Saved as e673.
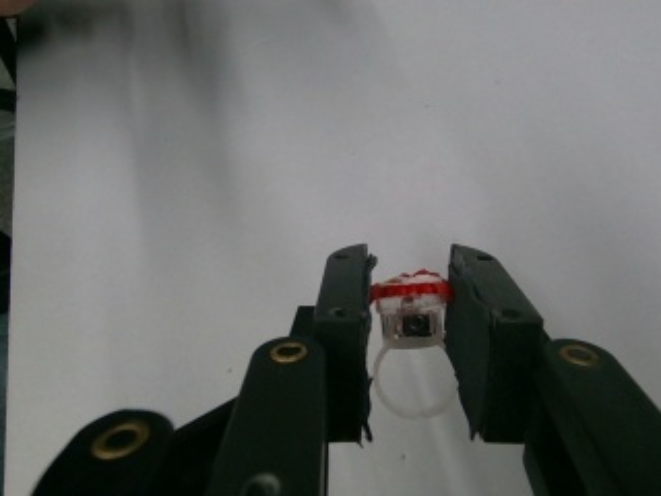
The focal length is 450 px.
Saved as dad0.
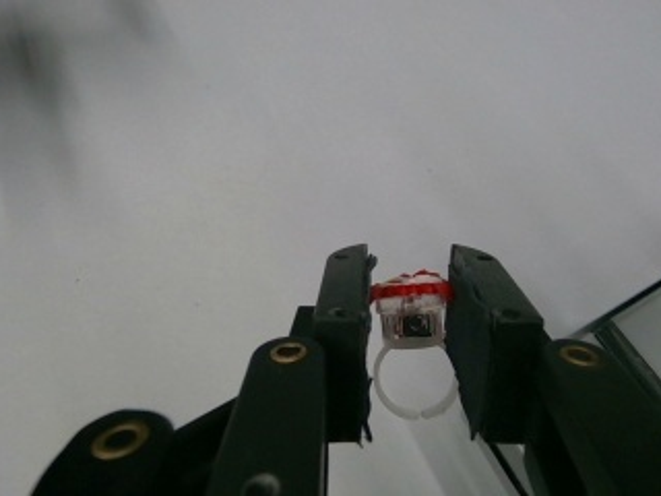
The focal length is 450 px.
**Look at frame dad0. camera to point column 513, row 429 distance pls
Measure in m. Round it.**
0.07

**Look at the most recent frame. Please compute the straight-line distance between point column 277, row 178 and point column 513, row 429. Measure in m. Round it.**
0.18

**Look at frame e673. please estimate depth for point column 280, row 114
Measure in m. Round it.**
0.20

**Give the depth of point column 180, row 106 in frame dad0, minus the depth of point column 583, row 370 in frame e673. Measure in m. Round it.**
0.20

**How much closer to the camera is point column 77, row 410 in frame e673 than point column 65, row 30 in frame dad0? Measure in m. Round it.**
0.15

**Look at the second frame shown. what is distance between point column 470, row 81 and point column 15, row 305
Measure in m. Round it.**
0.26

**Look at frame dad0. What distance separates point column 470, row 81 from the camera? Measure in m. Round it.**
0.23

